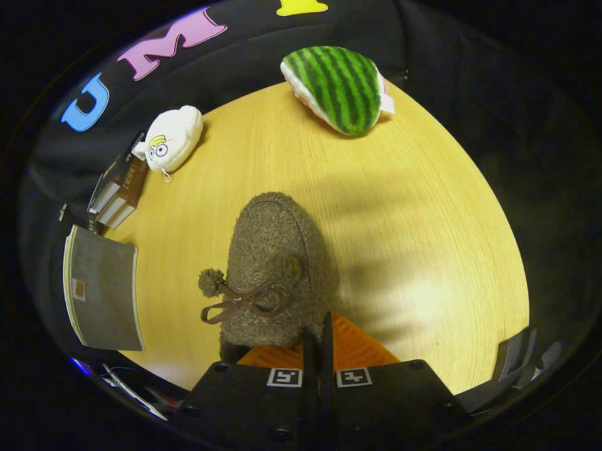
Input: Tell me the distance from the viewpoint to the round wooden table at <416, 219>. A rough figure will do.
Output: Estimated at 8 in.
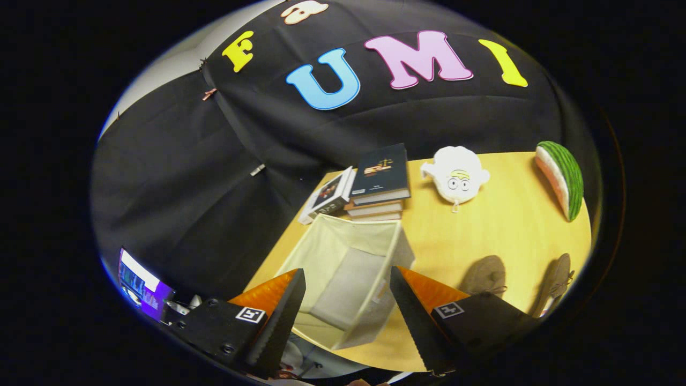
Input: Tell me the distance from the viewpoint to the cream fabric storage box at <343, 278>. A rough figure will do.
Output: Estimated at 16 in.
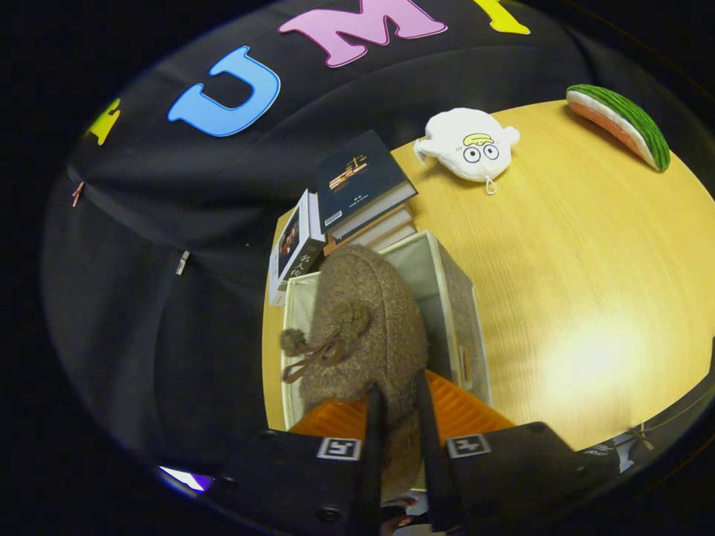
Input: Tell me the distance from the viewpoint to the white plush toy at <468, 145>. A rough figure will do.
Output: Estimated at 13 in.
